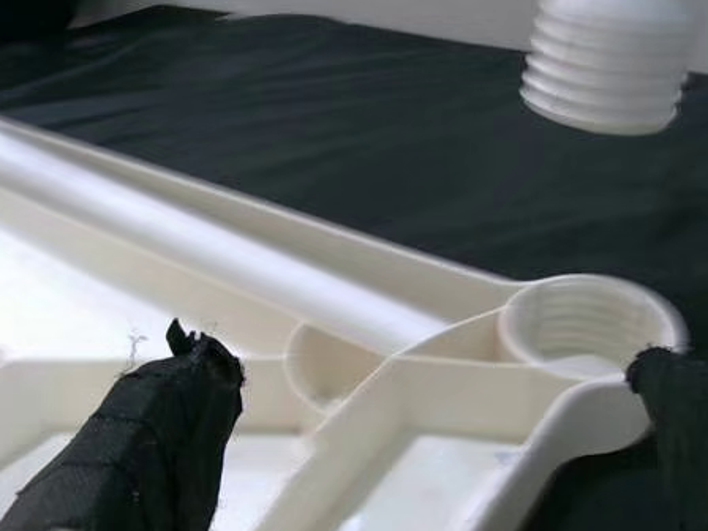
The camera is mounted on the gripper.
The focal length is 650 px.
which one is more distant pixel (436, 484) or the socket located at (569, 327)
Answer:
The socket located at (569, 327)
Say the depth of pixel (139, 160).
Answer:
45.4 cm
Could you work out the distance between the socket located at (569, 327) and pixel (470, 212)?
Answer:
13.6 cm
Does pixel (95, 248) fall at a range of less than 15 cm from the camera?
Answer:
No
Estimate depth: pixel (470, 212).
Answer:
34.7 cm
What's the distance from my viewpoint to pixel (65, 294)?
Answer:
31.5 cm
